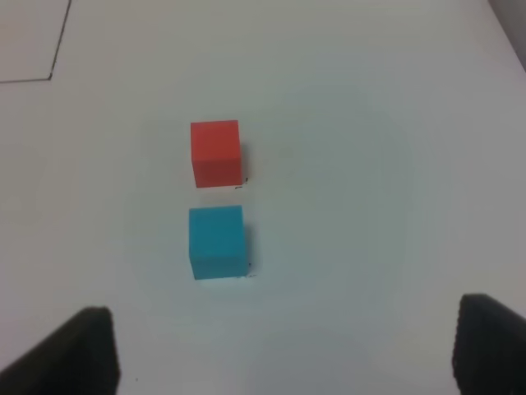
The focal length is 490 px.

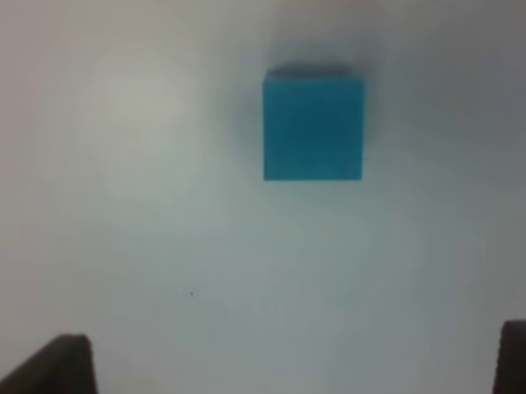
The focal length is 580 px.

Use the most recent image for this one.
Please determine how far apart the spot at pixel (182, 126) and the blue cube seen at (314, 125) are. Roughly 72mm
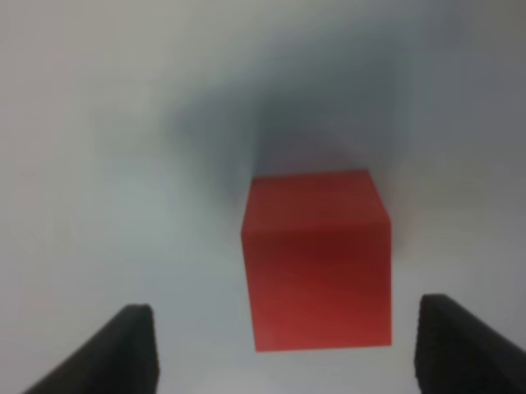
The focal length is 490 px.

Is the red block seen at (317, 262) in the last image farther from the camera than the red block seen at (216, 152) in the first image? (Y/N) N
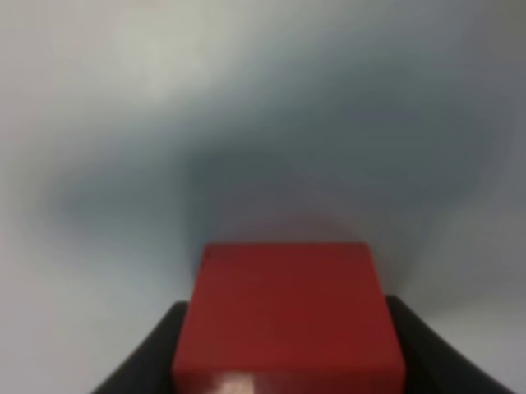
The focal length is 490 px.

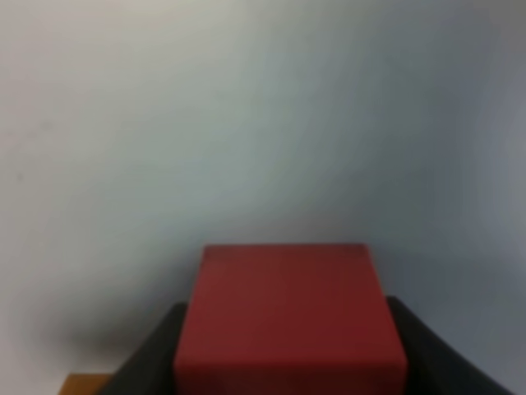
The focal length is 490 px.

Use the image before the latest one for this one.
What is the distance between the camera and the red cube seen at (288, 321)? Roughly 100mm
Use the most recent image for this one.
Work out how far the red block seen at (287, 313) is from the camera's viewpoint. Roughly 97mm
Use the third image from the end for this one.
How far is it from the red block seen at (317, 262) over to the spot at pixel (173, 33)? Roughly 81mm
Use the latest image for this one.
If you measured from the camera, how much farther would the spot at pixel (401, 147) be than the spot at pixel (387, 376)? Roughly 22mm
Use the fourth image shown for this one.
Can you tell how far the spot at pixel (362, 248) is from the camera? Roughly 118mm
